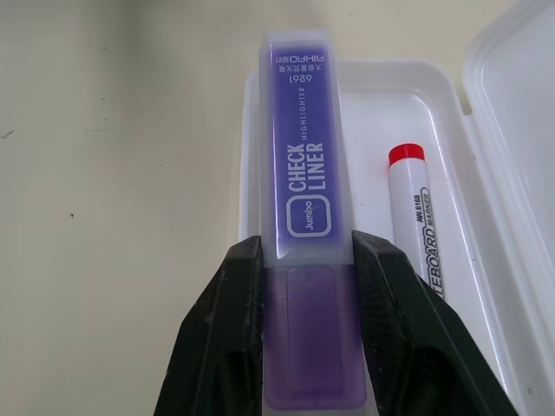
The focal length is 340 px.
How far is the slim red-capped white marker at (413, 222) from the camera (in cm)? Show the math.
Actual size ≈ 1.5 cm
Endpoints: (394, 225), (433, 219)
Apparent size = √((433 - 394)² + (225 - 219)²) = 39 px
Depth = focal length · actual size / apparent size = 340 · 1.5 / 39 = 13.1 cm
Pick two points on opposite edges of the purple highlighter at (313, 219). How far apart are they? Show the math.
Actual size ≈ 2.5 cm
Endpoints: (262, 221), (351, 218)
Apparent size = √((351 - 262)² + (221 - 218)²) = 89 px
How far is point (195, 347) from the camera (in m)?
0.061
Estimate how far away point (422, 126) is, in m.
0.164
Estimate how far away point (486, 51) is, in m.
0.175
